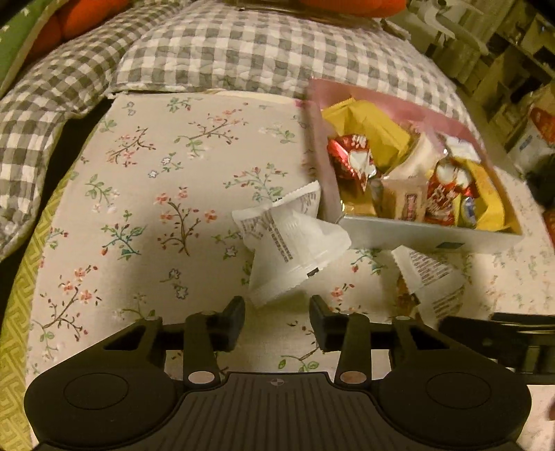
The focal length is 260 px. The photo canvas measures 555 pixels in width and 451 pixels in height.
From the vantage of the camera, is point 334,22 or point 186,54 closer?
point 186,54

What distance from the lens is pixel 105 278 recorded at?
0.16 m

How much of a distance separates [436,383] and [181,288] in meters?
0.16

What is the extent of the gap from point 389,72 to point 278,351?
358 millimetres

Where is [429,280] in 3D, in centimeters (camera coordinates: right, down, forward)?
(10.7, 2.9, 15.9)

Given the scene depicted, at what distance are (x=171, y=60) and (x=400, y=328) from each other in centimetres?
33.5

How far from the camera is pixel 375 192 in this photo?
0.672 feet

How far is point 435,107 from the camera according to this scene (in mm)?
291

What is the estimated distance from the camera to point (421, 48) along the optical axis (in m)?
1.45

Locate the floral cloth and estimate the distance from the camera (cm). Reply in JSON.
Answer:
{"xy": [156, 194], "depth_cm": 20.0}

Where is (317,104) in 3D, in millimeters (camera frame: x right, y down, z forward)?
(38, -133, 229)

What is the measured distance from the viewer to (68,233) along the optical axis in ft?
0.55

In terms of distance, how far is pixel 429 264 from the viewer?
162 mm

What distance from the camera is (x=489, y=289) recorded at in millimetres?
213

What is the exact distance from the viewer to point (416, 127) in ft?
0.90

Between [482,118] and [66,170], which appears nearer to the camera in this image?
[66,170]

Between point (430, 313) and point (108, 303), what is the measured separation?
227 millimetres

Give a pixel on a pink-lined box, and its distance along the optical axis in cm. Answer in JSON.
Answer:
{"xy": [430, 238], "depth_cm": 19.3}

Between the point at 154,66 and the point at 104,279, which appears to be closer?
the point at 104,279
